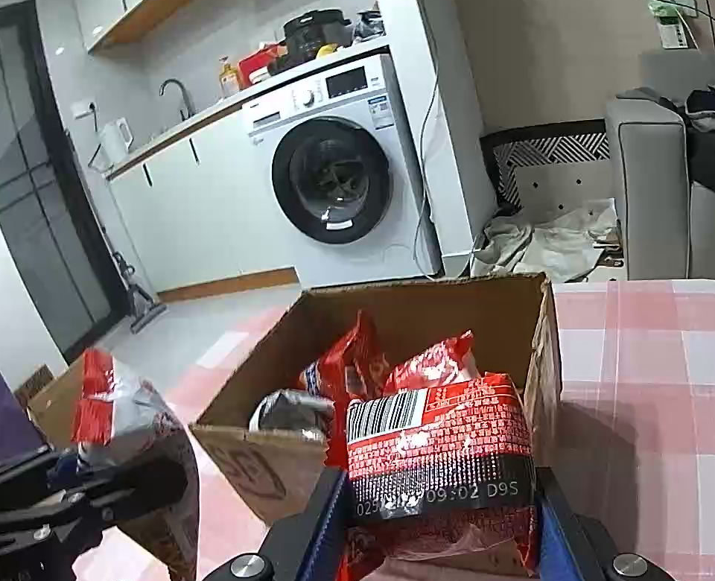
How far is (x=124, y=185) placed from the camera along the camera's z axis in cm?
269.7

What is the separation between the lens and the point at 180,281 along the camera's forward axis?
2.92 m

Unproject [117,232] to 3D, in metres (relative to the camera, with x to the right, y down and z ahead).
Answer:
(-1.655, -0.454, 2.820)

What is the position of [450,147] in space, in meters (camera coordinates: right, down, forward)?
(0.352, -0.582, 1.747)

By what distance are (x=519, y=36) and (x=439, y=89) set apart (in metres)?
0.70

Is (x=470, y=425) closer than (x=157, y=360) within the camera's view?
Yes

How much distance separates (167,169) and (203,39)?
0.96m

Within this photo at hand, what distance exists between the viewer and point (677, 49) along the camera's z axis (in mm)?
1508

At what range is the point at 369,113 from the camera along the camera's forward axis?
1748 mm

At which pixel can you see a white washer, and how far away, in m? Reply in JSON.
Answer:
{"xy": [342, 180], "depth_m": 2.042}

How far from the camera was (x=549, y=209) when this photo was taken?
7.322 ft

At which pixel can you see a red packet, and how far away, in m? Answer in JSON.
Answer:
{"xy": [439, 448], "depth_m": 0.109}

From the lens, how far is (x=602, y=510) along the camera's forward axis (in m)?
0.25

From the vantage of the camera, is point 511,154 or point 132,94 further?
point 132,94

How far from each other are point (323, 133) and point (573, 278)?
1168 millimetres

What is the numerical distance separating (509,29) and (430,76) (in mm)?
695

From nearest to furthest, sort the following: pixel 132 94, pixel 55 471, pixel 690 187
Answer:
pixel 55 471, pixel 690 187, pixel 132 94

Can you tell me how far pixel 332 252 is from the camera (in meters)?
2.13

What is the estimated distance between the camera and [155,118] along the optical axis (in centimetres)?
298.9
